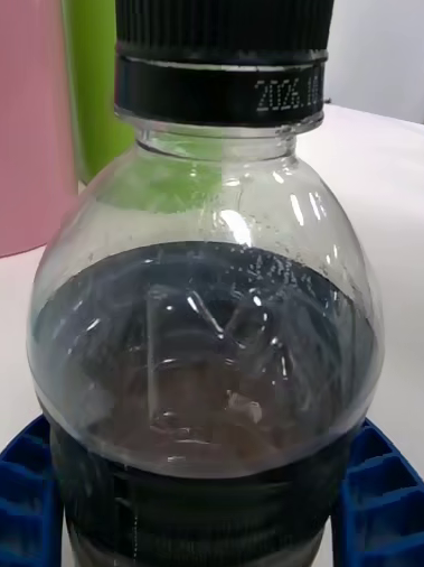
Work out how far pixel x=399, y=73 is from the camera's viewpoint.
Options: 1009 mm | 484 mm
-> 1009 mm
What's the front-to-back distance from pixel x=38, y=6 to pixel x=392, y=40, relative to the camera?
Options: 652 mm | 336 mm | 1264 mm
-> 652 mm
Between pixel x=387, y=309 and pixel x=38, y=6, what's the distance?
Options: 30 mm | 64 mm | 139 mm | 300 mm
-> 300 mm
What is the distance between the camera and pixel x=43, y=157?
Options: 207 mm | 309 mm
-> 309 mm
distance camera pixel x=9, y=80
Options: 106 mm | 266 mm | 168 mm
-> 266 mm
